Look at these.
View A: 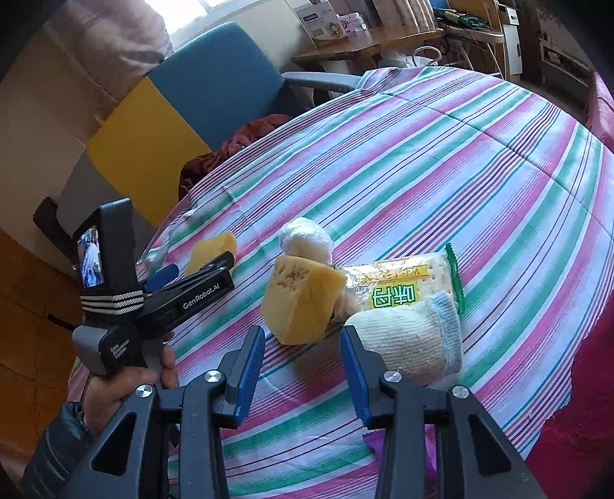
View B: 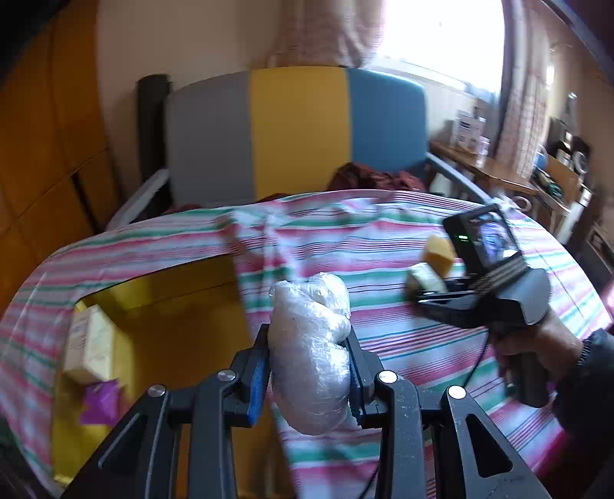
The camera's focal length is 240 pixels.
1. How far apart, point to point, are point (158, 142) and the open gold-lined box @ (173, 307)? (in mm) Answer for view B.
about 908 mm
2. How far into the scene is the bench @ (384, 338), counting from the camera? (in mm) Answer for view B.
about 253 mm
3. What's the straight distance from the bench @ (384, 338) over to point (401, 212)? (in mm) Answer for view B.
about 270 mm
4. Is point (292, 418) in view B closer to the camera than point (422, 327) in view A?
yes
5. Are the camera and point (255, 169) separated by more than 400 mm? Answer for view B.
yes
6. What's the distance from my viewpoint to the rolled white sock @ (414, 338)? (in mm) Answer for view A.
about 118 mm
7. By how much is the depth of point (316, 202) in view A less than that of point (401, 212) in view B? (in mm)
155 mm
